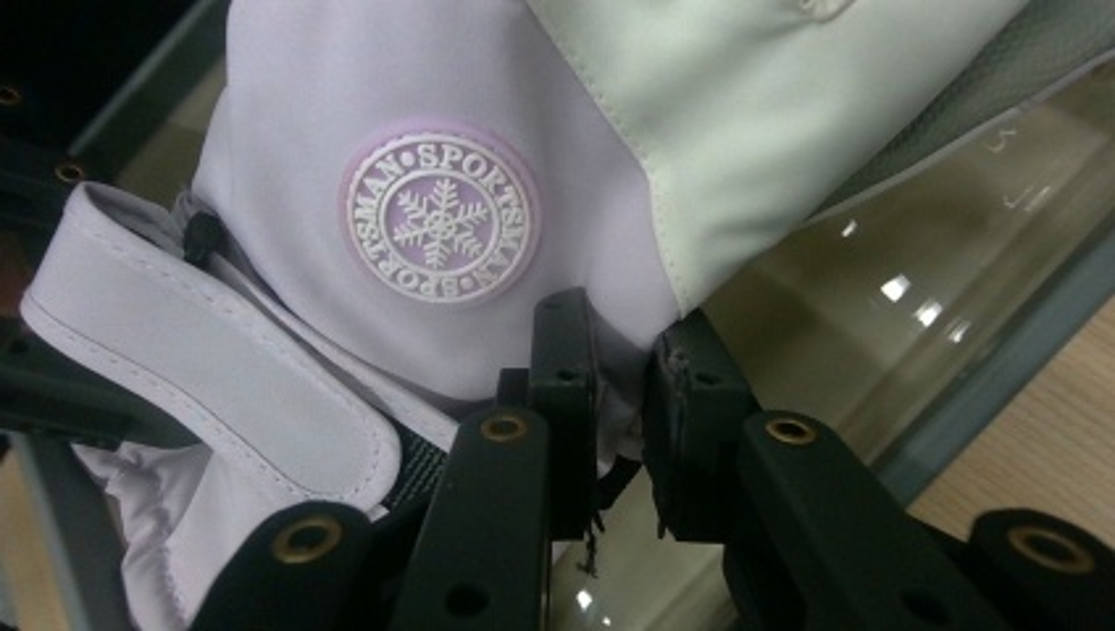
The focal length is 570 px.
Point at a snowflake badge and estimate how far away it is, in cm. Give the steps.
Location: (440, 201)
Endpoints: (345, 216), (535, 216)
Apparent size = 535 - 345 = 190 px
Real size ≈ 3.1 cm
Depth = focal length * real size / apparent size = 570 * 3.1 / 190 = 9.3 cm
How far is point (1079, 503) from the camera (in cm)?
12.9
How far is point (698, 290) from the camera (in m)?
0.09
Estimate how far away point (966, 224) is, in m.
0.15
